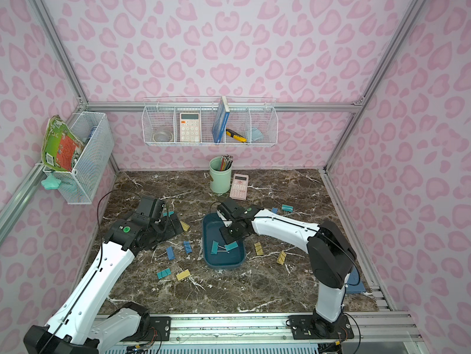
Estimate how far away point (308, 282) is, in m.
0.85
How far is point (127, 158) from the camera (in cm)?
122.4
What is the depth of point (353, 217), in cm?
107.5
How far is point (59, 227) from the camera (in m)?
0.83
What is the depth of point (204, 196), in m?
1.12
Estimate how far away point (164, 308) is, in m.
0.80
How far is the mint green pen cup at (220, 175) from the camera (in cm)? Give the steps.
Edge pixels: (208, 175), (231, 175)
Real span ≈ 10.6 cm
Span in the image = 231 - 208 = 23 px
Focal length ≈ 220 px
Distance = focal length · real span / span in the image = 220 · 10.6 / 23 = 101.4 cm
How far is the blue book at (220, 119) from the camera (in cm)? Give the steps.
Edge pixels: (216, 142), (225, 96)
Real span ≈ 18.9 cm
Span in the image = √((225 - 216)² + (142 - 96)²) = 47 px
Distance = focal length · real span / span in the image = 220 · 18.9 / 47 = 88.5 cm
